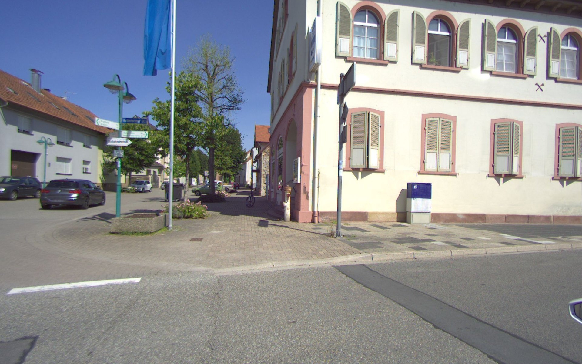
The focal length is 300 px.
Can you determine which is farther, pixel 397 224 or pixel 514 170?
pixel 514 170

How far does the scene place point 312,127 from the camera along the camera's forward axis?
1017 cm

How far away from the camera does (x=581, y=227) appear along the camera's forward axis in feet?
33.3

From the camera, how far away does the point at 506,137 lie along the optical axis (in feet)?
37.3

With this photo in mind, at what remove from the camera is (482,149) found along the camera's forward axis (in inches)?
445

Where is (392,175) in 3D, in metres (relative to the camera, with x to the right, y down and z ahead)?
(3.56, -0.31, 10.68)

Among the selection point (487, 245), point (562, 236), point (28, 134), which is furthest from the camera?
point (28, 134)

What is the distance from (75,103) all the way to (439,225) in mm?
45954

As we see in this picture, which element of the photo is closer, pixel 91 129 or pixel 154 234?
pixel 154 234

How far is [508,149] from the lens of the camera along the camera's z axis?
11.2m

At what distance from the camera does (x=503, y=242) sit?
7.37 meters

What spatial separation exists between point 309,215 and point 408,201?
11.4ft

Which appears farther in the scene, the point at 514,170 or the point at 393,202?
the point at 514,170

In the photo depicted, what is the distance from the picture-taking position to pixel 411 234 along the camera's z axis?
7.73 metres

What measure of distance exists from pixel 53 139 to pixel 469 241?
33.8 metres

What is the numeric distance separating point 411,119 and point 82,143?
115 ft

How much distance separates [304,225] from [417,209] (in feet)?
14.0

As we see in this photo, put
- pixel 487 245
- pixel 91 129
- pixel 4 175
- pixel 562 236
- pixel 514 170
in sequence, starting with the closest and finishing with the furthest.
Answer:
1. pixel 487 245
2. pixel 562 236
3. pixel 514 170
4. pixel 4 175
5. pixel 91 129

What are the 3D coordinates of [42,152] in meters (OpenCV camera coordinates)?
(-18.44, -2.27, 22.00)

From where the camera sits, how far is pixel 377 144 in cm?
1057

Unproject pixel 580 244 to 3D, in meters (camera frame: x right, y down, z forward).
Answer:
(7.54, 1.53, 7.84)

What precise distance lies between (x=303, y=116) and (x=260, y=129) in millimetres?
29813

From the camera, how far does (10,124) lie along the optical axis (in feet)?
74.1
